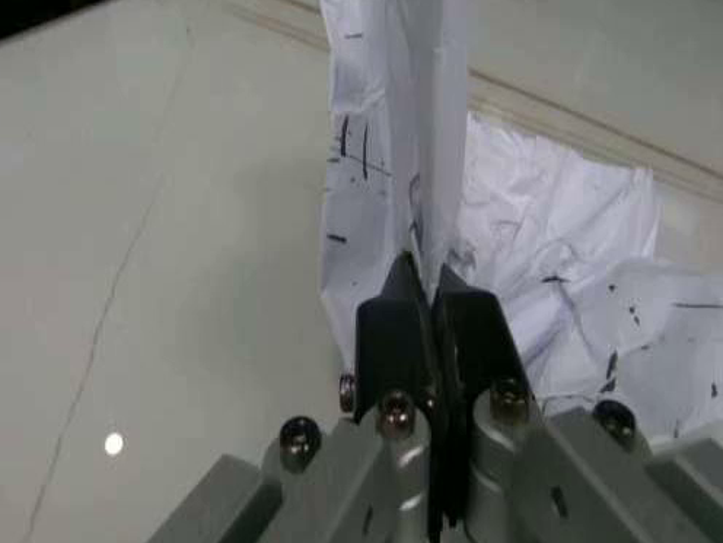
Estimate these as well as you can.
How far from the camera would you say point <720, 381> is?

The camera is 6 inches from point <720, 381>.

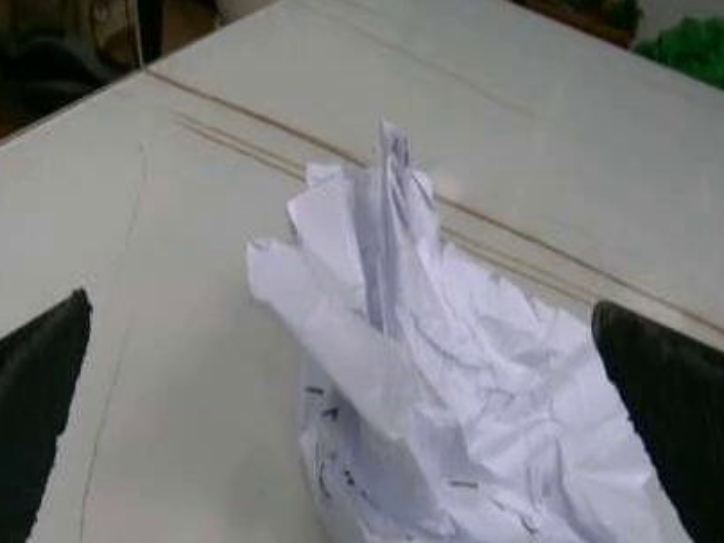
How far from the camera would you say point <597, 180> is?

The camera is 15 inches from point <597, 180>.

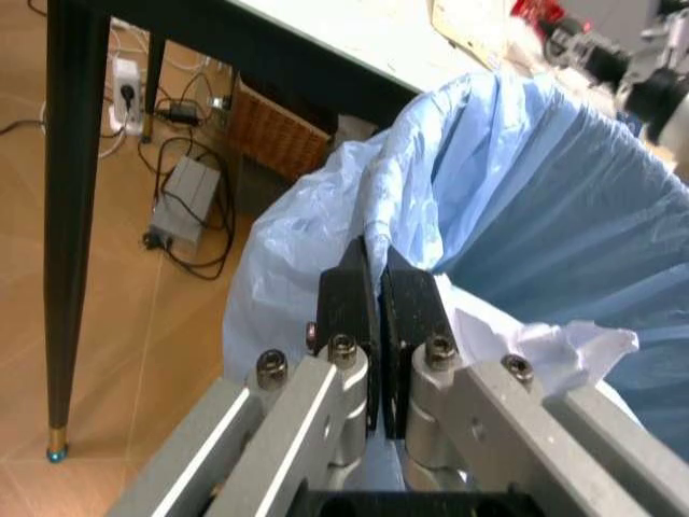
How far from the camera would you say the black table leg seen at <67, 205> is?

The camera is 16 inches from the black table leg seen at <67, 205>.

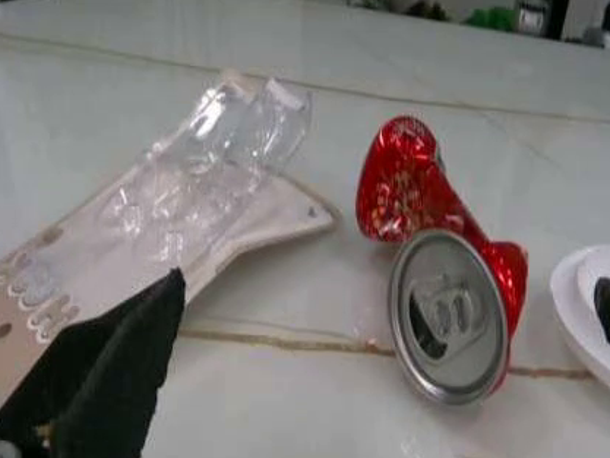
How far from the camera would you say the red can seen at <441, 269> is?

The camera is 7 inches from the red can seen at <441, 269>.

